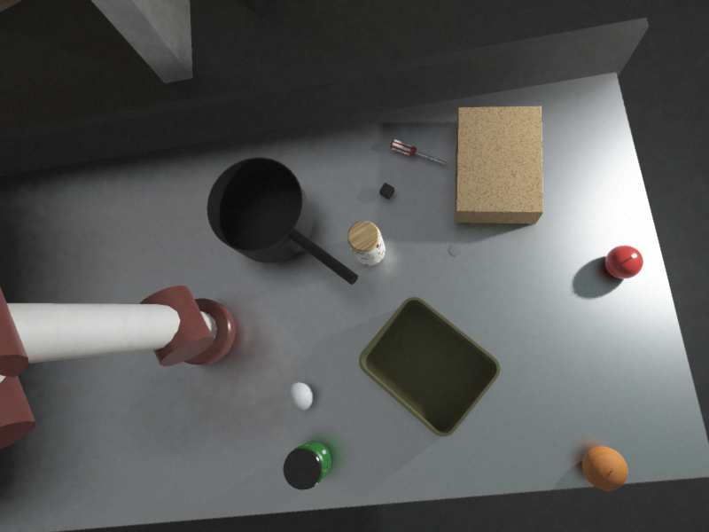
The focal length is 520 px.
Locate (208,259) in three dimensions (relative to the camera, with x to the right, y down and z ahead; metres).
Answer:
(-0.325, -0.015, 1.166)

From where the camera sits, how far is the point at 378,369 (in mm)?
1058

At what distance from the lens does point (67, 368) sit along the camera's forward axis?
1156mm

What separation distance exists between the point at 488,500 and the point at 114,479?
1234 mm

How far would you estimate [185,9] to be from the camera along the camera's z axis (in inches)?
91.99

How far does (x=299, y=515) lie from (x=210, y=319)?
110.6cm

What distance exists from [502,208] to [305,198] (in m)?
0.394

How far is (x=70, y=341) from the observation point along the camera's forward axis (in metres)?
0.737

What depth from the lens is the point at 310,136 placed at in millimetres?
1196

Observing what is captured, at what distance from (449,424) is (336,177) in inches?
22.53

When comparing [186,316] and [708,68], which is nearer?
[186,316]

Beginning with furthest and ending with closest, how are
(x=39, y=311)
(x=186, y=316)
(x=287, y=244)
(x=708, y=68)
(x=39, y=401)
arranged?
(x=708, y=68)
(x=39, y=401)
(x=287, y=244)
(x=186, y=316)
(x=39, y=311)

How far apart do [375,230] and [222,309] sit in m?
0.370

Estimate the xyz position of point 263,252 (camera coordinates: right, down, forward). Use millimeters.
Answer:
(-182, -27, 1045)

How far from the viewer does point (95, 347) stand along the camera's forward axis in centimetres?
78.2

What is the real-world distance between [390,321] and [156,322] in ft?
1.392

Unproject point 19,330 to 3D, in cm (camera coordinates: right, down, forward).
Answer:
(-42.6, 8.2, 66.6)

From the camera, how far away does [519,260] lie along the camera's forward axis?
1.069 meters

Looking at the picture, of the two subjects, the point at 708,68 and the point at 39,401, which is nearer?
the point at 39,401

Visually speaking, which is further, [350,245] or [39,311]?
[350,245]

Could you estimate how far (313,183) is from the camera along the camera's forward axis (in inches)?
46.07

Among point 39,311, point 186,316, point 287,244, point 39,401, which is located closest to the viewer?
point 39,311

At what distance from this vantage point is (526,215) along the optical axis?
1.034 metres
